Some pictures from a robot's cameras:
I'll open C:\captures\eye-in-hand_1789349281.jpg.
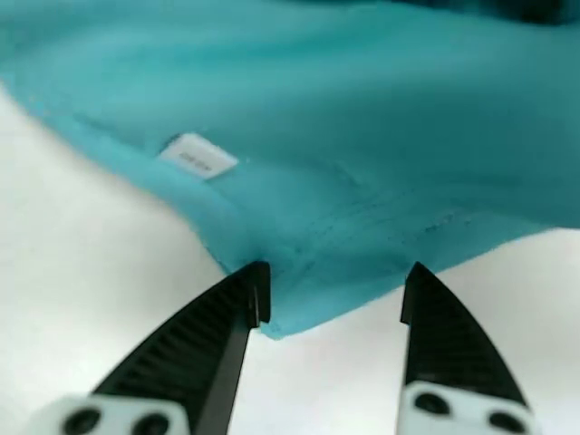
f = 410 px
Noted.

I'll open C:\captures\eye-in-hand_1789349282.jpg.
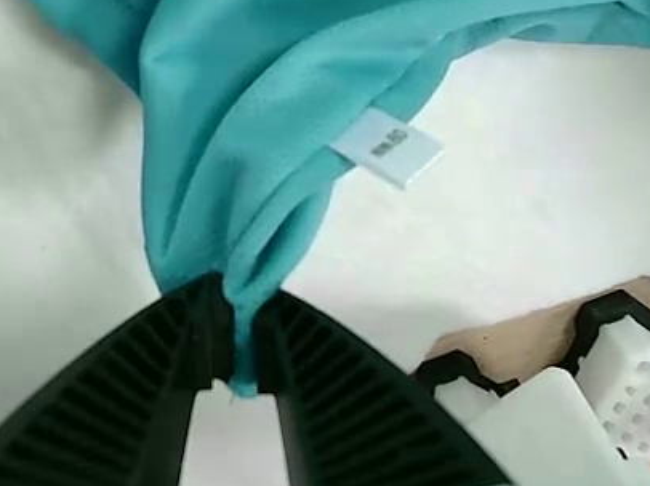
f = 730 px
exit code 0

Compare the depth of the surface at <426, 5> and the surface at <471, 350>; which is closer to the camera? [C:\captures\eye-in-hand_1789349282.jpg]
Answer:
The surface at <426, 5>, by the look of it.
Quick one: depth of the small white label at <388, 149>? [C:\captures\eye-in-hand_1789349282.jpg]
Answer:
5.3 inches or so.
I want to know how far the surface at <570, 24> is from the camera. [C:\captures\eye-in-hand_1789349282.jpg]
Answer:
I'd estimate 6.4 inches.
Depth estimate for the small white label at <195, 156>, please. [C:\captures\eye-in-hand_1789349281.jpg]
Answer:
Its depth is about 4.8 inches.
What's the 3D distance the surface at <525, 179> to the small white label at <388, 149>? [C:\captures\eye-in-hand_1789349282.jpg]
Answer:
That's roughly 3.0 inches.
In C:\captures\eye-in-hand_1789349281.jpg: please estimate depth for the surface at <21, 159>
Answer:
The surface at <21, 159> sits about 4.8 inches away.
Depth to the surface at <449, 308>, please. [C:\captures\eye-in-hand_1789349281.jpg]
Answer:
The depth is 4.1 inches.
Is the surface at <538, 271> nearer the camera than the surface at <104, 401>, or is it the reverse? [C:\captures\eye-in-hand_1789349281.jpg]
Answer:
The surface at <104, 401> sits closer.
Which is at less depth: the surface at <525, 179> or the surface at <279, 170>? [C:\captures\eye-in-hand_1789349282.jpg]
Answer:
The surface at <279, 170>.
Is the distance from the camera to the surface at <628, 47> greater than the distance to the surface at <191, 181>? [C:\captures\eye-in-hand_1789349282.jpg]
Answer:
Yes.
